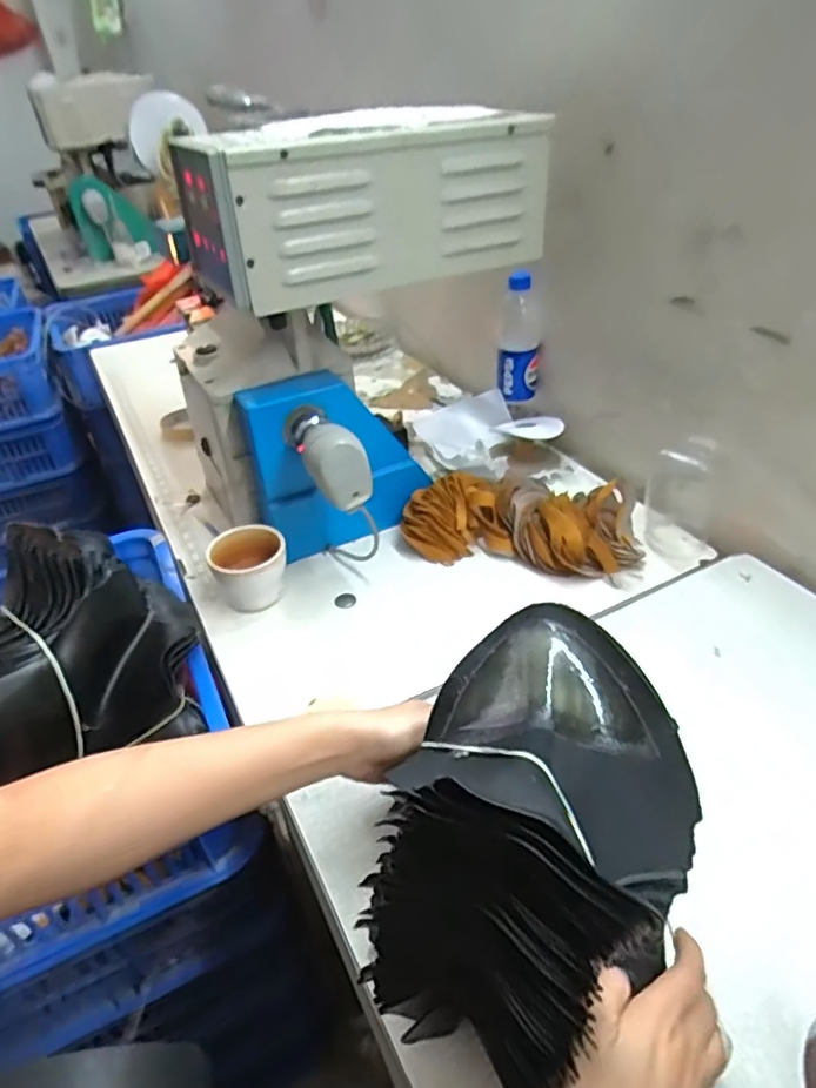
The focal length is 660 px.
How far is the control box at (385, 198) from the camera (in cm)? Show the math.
Edge pixels: (185, 226), (550, 164)
Real size ≈ 37.4 cm
Size in pixels = √((550 - 185)² + (226 - 164)²) = 370 px
Distance from the camera = focal length · real size / size in pixels = 660 · 37.4 / 370 = 66.7 cm
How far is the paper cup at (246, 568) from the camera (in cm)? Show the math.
Edge pixels: (245, 525), (245, 613)
Real size ≈ 9.4 cm
Size in pixels = 613 - 525 = 88 px
Distance from the camera = focal length · real size / size in pixels = 660 · 9.4 / 88 = 70.5 cm
